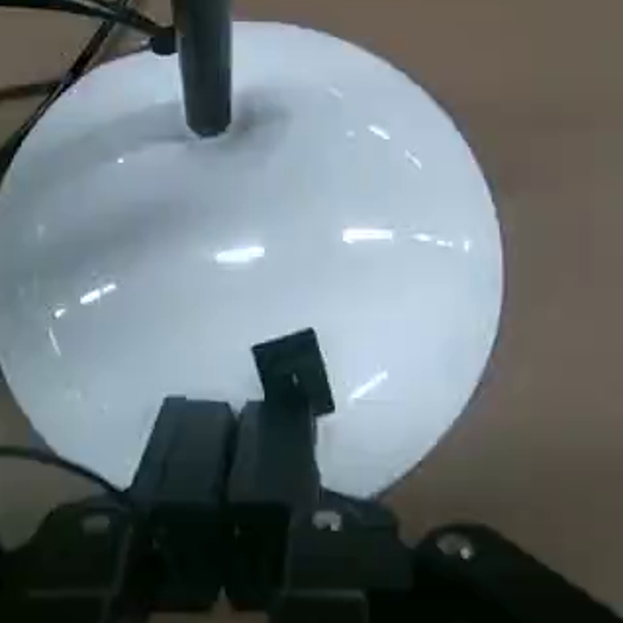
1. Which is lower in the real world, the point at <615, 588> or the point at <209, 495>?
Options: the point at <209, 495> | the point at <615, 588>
the point at <615, 588>
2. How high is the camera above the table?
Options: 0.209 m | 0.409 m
0.209 m
